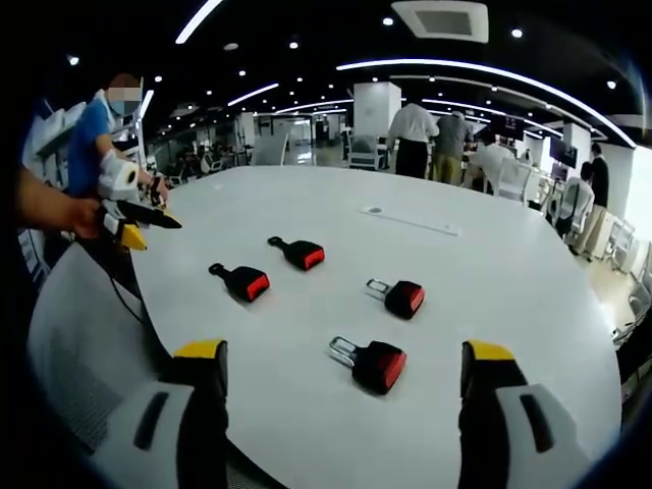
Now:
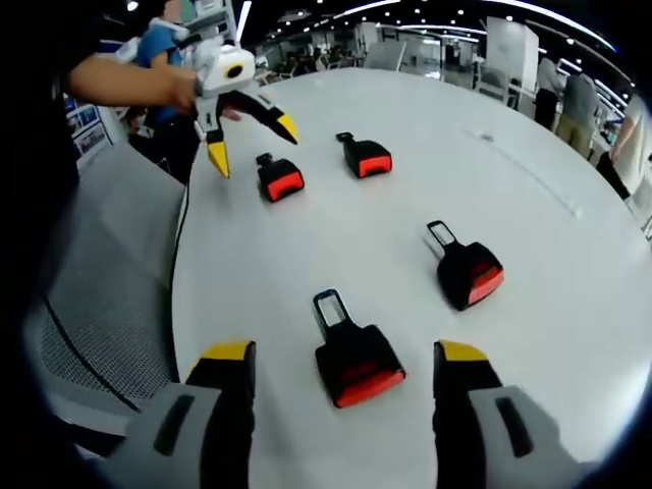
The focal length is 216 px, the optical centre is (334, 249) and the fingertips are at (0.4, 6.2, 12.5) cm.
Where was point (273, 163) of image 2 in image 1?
[233, 271]
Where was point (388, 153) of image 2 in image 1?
[320, 247]
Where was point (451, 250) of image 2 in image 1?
[388, 291]
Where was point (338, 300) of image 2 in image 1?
[344, 340]
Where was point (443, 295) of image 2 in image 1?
[395, 316]
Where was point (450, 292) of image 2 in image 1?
[399, 313]
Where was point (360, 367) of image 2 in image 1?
[383, 359]
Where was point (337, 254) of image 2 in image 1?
[321, 319]
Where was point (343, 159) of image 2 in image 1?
[284, 258]
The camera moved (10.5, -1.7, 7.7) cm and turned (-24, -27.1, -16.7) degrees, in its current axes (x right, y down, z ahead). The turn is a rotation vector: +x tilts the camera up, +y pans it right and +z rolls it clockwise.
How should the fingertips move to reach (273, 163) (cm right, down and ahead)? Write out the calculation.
Match in image 1: (233, 271)
Lens distortion: small
Corrected for the turn = (233, 271) rotated by (24, 27.1, 16.7) degrees = (350, 165)
Shift in x = 350 - 273 = 77 px
Pixels from centre = 350 - 334 = 16 px
Depth = (focal length * move right - pixels from centre * move ahead) / shift = (216 * 10.5 - 16 * 7.7) / 77 = (2268 - 123.2) / 77 = 2144.8 / 77 = 27.9 cm
Right of the camera ≈ -8.6 cm
Down from the camera ≈ -12.2 cm
From the fingertips = (right, down, depth) - fingertips = (-8.6, -12.2, 27.9) - (0.4, 6.2, 12.5) = (-9.0, -18.4, 15.4) cm
Would the fingertips close on that exact spot? no
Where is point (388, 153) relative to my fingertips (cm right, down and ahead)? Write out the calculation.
Match in image 1: (320, 247)
Lens distortion: too large to triangulate
Depth ≈ 25.1 cm
Right of the camera ≈ 7.0 cm
Down from the camera ≈ -12.4 cm
From the fingertips = (right, down, depth) - fingertips = (7.0, -12.4, 25.1) - (0.4, 6.2, 12.5) = (6.6, -18.6, 12.6) cm
Would the fingertips close on that exact spot? no
